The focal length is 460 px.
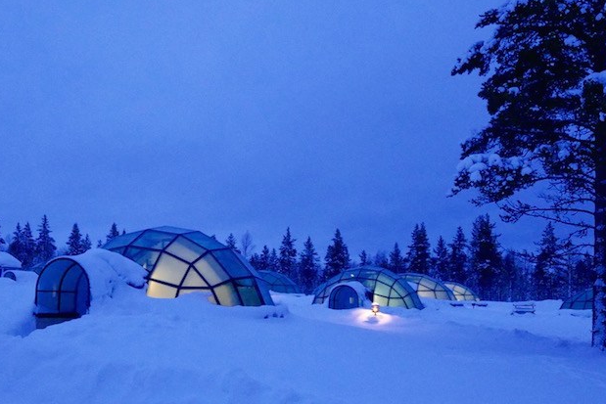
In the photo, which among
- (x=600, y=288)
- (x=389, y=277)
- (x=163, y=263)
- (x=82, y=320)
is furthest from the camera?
(x=389, y=277)

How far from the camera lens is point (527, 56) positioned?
1056 cm

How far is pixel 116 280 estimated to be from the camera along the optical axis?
1106 centimetres

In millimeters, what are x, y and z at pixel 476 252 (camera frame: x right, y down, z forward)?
(20980, 6434, 60142)

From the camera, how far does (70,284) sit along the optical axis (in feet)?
36.8

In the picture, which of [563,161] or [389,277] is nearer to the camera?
[563,161]

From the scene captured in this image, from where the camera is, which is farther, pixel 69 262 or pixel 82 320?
pixel 69 262

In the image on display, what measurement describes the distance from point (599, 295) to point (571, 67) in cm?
493

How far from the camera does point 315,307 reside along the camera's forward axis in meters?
24.7

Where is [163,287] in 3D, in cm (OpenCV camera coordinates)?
(-395, 241, 1252)

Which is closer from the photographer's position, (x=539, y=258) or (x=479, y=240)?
(x=539, y=258)

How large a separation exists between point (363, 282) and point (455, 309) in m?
6.33

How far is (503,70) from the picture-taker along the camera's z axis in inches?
455

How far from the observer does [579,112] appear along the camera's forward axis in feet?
34.8

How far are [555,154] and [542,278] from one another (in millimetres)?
54144

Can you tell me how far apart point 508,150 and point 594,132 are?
5.47ft

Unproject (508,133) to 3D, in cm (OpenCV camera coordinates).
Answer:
(469, -157, 1150)

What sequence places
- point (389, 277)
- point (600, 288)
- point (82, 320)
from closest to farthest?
point (82, 320)
point (600, 288)
point (389, 277)

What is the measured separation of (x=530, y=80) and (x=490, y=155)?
1.96 m

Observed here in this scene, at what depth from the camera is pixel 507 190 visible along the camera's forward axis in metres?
11.0

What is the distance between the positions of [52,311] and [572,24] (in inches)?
542

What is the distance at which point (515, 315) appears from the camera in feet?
95.2

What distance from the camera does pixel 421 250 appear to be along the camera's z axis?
6008 centimetres
